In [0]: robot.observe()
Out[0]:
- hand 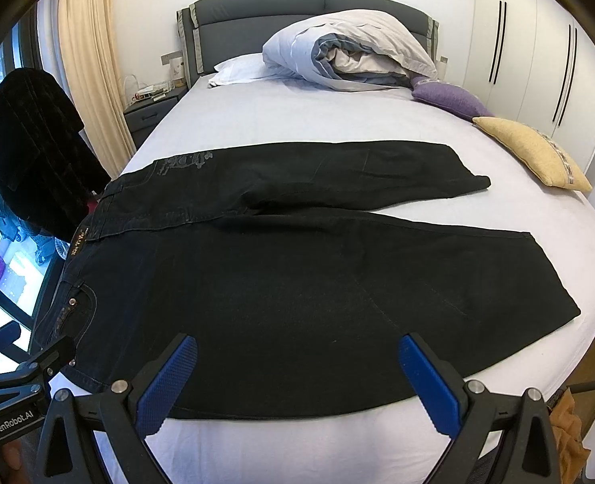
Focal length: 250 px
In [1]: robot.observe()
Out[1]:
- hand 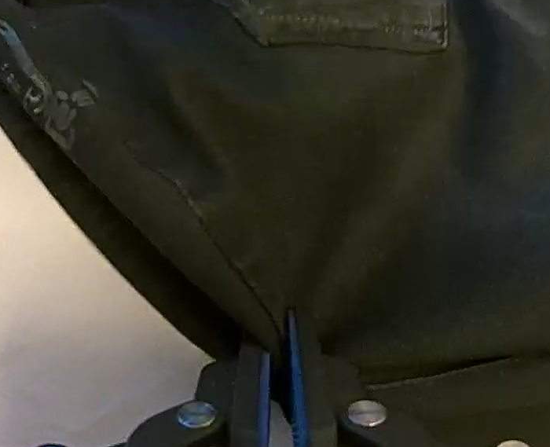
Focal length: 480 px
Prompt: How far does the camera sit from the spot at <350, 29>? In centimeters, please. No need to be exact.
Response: Estimated at 16 centimeters.

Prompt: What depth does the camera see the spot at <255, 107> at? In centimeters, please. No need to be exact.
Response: Estimated at 15 centimeters.

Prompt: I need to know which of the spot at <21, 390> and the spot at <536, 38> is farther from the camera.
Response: The spot at <536, 38>.

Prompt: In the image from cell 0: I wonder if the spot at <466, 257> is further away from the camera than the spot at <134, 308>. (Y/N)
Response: Y

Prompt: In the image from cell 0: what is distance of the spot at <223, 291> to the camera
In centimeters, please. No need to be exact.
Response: About 18 centimeters.

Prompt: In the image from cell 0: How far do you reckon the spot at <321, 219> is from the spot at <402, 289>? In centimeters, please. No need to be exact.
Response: Looks like 10 centimeters.

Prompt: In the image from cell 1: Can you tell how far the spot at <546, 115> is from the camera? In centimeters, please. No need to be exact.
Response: Approximately 16 centimeters.

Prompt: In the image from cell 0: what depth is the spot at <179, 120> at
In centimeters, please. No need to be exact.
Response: Maybe 43 centimeters.

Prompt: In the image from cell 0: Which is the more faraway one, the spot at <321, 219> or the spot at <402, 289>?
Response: The spot at <321, 219> is the more distant one.

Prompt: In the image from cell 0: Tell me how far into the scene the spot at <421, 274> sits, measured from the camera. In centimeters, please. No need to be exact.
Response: 19 centimeters.

